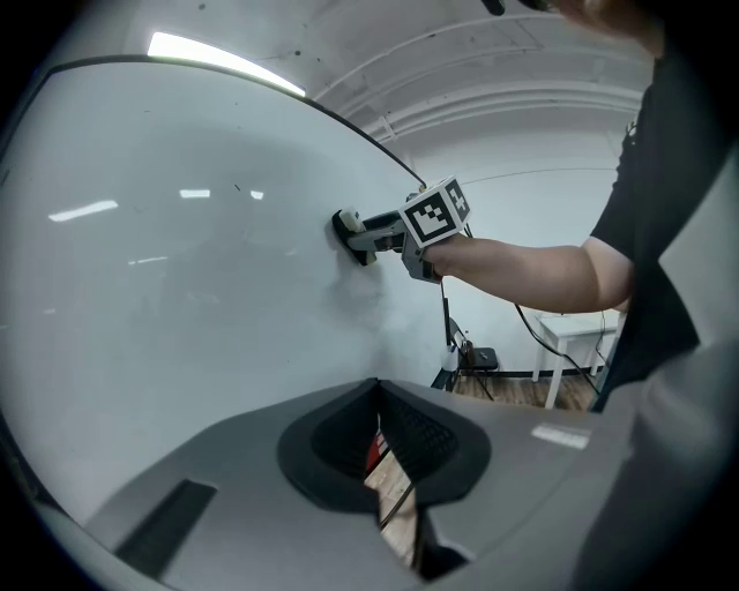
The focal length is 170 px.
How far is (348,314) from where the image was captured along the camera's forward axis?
13.11 inches

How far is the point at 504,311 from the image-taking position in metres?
1.541

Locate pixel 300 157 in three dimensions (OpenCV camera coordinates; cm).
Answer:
(-13.2, -25.0, 25.9)

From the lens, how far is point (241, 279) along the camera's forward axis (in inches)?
7.51

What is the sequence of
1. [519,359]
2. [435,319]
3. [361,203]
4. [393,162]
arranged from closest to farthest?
[361,203] → [393,162] → [435,319] → [519,359]

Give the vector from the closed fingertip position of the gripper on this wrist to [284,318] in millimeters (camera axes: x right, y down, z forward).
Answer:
(-135, -18, 124)

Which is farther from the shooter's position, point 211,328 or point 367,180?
point 367,180

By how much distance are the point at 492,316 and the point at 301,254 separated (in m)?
1.945

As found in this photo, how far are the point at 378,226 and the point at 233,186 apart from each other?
9.52 inches

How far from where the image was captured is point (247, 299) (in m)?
0.195

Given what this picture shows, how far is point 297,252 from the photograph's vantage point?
0.842 feet

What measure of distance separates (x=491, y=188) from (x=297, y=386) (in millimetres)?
2199

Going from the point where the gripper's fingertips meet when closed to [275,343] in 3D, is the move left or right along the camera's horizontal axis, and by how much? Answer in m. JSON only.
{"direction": "left", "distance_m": 0.143}

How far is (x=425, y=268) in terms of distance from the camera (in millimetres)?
289

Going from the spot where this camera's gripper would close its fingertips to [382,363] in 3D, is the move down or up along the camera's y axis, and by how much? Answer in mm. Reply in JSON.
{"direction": "down", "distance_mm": 117}

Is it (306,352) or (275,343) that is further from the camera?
(306,352)

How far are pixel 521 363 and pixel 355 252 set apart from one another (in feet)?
7.029

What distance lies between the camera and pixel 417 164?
1.823 meters

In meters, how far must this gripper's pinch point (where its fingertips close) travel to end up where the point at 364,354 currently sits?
0.264

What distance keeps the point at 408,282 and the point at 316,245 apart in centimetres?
33.4

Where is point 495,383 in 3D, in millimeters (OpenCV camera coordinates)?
(1321, 972, 1523)

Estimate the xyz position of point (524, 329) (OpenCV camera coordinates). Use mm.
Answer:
(1549, 368, 1431)

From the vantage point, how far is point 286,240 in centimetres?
24.3

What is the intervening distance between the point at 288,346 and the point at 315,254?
155 mm

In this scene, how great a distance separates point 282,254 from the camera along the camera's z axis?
0.237 meters

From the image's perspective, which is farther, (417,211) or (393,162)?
(393,162)

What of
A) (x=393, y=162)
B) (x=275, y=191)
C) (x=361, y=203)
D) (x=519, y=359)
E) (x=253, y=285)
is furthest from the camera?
(x=519, y=359)
